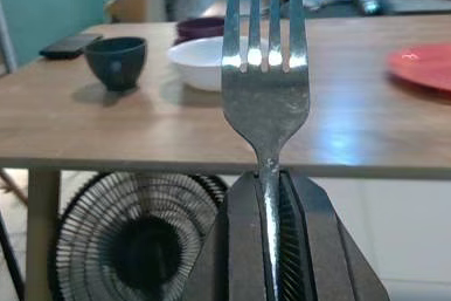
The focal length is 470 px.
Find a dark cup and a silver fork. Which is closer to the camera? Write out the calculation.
Dark cup: pixel (115, 60), depth ≈ 66.7 cm
Silver fork: pixel (265, 101), depth ≈ 12.2 cm
Depths: 12.2 < 66.7
Answer: silver fork
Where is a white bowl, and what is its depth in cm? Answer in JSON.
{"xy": [203, 70], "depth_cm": 64.6}
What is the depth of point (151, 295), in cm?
78.3
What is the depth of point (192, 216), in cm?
79.5
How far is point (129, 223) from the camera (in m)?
0.79
